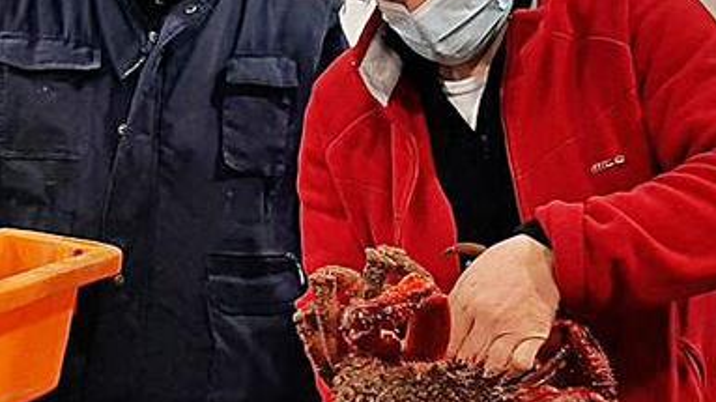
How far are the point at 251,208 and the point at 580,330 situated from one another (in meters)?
0.68

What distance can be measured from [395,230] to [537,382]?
0.85ft

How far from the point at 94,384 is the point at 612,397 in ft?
2.55

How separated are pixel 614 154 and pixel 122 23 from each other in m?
0.79

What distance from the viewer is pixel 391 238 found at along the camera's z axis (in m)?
1.78

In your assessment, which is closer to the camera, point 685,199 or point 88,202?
point 685,199

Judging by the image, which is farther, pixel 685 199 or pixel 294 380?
pixel 294 380

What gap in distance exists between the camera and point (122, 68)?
215 centimetres

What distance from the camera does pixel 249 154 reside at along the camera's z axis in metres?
2.15

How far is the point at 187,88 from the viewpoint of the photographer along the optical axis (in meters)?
2.15

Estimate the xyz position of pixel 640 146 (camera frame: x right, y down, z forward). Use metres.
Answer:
(0.28, -0.06, 1.67)

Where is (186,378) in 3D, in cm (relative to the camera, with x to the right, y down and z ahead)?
(-23, 24, 214)

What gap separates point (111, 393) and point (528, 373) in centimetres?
74

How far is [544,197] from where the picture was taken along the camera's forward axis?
168 cm

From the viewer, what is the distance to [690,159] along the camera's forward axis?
5.09ft

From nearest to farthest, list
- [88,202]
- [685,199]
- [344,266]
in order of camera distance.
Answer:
[685,199] < [344,266] < [88,202]

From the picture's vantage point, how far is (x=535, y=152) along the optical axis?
169 centimetres

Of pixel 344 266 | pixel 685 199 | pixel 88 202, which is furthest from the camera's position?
pixel 88 202

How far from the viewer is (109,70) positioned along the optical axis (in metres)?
2.16

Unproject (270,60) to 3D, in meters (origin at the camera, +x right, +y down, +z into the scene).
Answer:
(-0.12, -0.19, 2.17)

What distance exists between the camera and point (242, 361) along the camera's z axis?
7.04 feet

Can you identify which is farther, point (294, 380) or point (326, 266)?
point (294, 380)

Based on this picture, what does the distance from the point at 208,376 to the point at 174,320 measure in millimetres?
88
